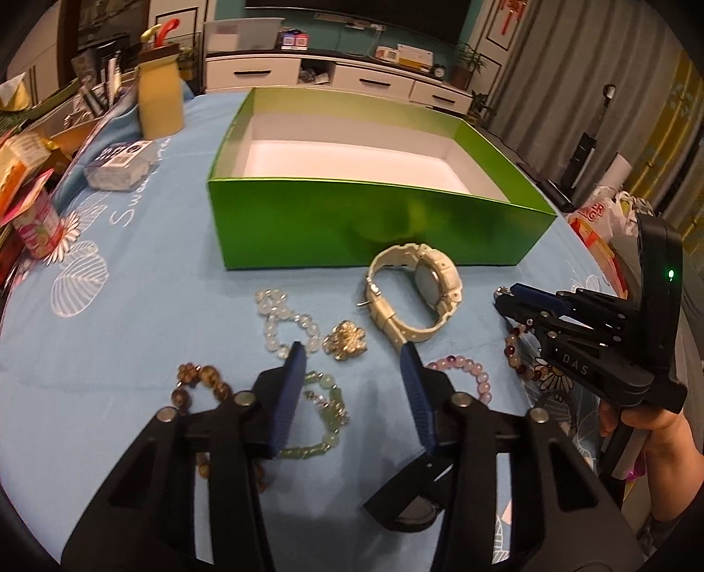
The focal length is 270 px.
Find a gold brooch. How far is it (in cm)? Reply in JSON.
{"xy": [346, 341], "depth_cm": 15.2}
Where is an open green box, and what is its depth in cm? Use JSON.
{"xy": [374, 229], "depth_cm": 17.0}
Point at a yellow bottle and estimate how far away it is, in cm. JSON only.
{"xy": [161, 101], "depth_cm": 23.5}
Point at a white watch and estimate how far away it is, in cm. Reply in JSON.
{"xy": [418, 290], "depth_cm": 20.0}
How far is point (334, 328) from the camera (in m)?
0.166
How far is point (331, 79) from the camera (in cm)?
147.3
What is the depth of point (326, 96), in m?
0.259
